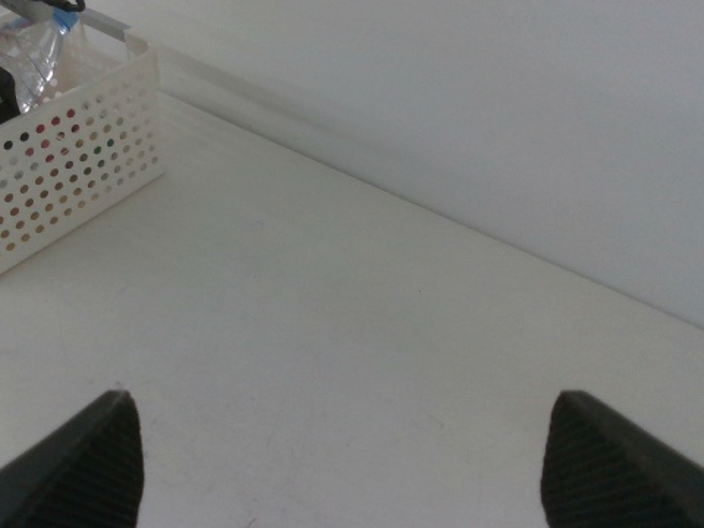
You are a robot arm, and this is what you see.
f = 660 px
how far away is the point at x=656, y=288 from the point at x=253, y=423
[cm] 36.8
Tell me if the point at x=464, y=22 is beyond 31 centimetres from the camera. Yep.
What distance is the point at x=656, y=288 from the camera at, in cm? 60.4
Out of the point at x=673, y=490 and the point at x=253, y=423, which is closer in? point at x=673, y=490
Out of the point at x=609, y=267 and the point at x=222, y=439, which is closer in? point at x=222, y=439
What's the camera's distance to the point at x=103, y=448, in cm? 9.7
